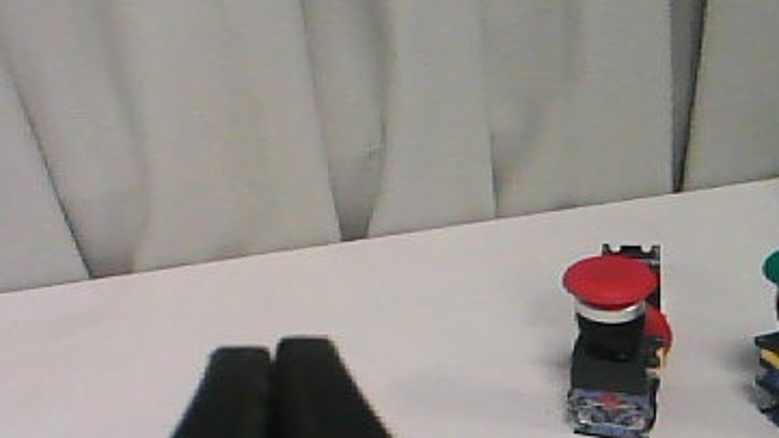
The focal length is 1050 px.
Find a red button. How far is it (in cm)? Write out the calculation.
Location: (607, 283)
Edges: (564, 282), (657, 282)
Span in the image = 657 - 564 = 93 px
Physical span ≈ 3.8 cm
Depth = focal length * physical span / span in the image = 1050 * 3.8 / 93 = 42.9 cm
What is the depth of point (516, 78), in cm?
65.1
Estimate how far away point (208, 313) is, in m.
0.625
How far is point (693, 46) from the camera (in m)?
0.658
